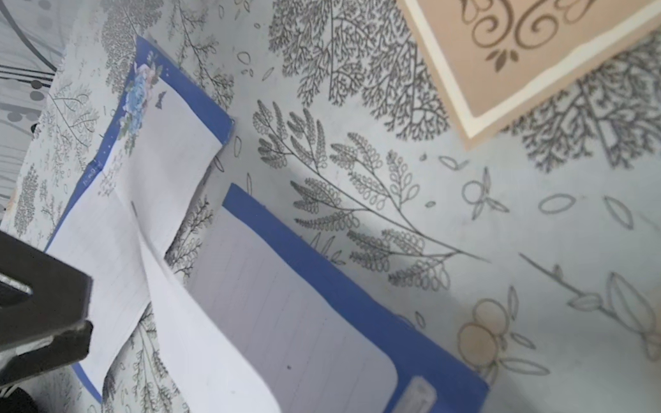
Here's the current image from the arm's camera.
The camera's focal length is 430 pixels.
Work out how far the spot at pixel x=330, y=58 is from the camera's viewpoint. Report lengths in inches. roughly 6.2 in
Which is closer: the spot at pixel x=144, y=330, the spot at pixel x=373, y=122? the spot at pixel x=373, y=122
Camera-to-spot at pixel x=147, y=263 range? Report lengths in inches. roughly 8.5 in
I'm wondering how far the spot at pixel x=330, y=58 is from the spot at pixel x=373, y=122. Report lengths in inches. roughly 1.3 in
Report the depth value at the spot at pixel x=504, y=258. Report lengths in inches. roughly 4.4 in
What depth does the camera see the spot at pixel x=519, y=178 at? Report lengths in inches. roughly 4.4 in
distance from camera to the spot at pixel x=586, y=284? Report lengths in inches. roughly 3.9 in
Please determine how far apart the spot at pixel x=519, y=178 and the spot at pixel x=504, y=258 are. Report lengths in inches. roughly 0.8 in
